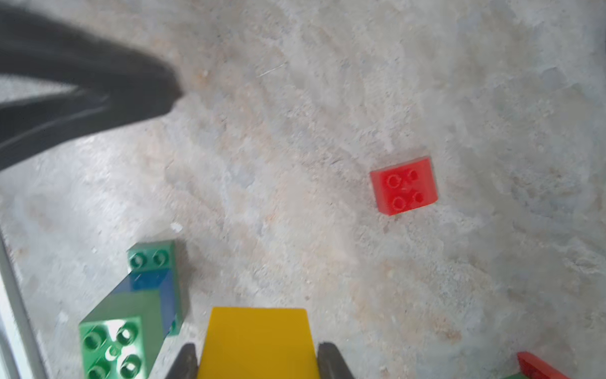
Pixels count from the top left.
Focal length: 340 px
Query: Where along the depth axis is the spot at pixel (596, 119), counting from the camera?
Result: 31 cm
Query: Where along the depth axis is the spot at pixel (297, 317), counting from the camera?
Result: 11 cm
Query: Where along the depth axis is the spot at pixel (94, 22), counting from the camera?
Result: 23 cm
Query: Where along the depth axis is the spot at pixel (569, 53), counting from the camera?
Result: 30 cm
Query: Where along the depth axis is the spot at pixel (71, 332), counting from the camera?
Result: 25 cm
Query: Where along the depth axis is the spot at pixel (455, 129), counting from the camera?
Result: 29 cm
